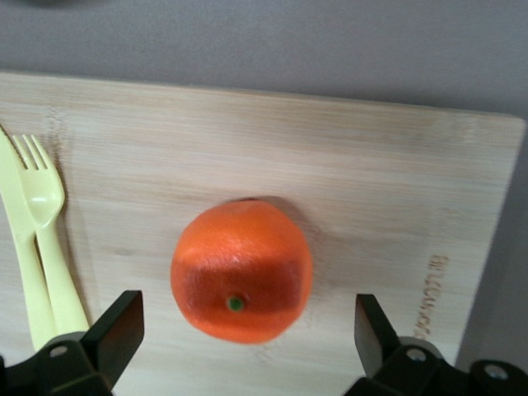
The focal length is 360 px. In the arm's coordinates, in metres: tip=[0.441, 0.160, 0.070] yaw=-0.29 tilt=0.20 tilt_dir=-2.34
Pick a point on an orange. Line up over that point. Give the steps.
Orange: at (242, 268)
Spot straight below the gripper: (251, 304)
Gap right in the image ≈ -0.004 m
Gap up in the image ≈ 0.018 m
Image right, in the arm's axes = (cos(yaw), sin(yaw)) = (cos(-0.29), sin(-0.29)) = (0.958, -0.286)
Image up, in the arm's axes = (-sin(yaw), cos(yaw)) = (0.286, 0.958)
Move = gap right × image right + gap up × image up = -0.004 × (0.958, -0.286) + 0.018 × (0.286, 0.958) = (0.001, 0.018) m
Goal = tip + move = (0.441, 0.160) + (0.001, 0.018) = (0.442, 0.178) m
Distance to move = √(0.001² + 0.018²) = 0.018 m
Already lined up (within 0.02 m)? 0.018 < 0.02, so yes
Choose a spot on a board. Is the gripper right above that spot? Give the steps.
Board: at (392, 189)
Spot straight below the gripper: (251, 304)
Gap right in the image ≈ 0.074 m
Gap up in the image ≈ 0.041 m
Image right, in the arm's axes = (cos(yaw), sin(yaw)) = (cos(-0.29), sin(-0.29)) = (0.958, -0.286)
Image up, in the arm's axes = (-sin(yaw), cos(yaw)) = (0.286, 0.958)
Move = gap right × image right + gap up × image up = 0.074 × (0.958, -0.286) + 0.041 × (0.286, 0.958) = (0.083, 0.018) m
Goal = tip + move = (0.441, 0.160) + (0.083, 0.018) = (0.524, 0.178) m
Distance to move = √(0.083² + 0.018²) = 0.085 m
Lined up (within 0.02 m)? 0.085 ≥ 0.02, so no
